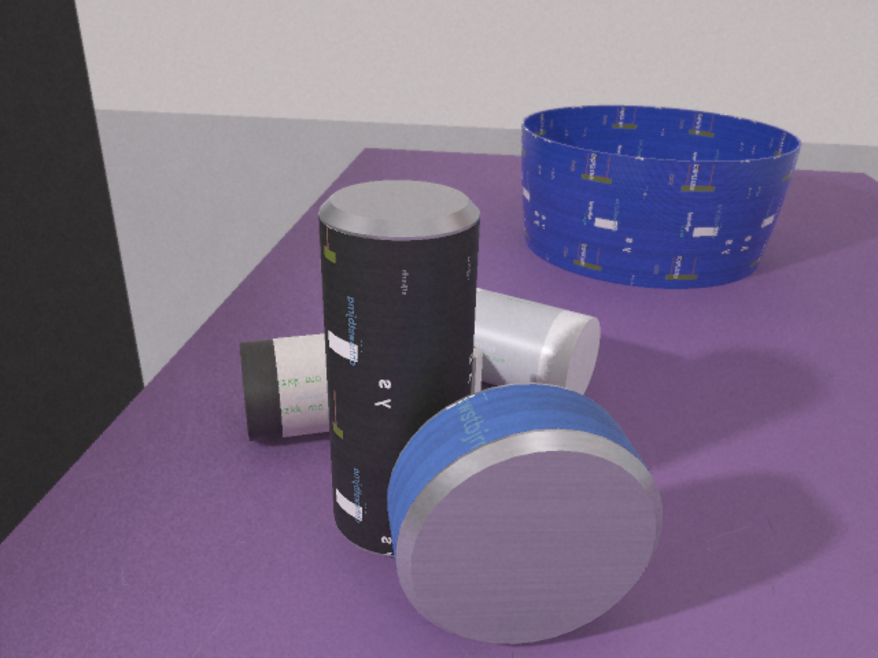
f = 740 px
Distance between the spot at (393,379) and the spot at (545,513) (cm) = 6.5
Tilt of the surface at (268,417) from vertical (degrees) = 3
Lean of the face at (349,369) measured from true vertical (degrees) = 0
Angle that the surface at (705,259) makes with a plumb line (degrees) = 8
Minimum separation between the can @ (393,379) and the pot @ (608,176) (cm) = 25.3
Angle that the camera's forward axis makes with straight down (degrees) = 63
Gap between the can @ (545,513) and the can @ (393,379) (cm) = 0.9
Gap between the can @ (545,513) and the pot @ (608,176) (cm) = 27.5
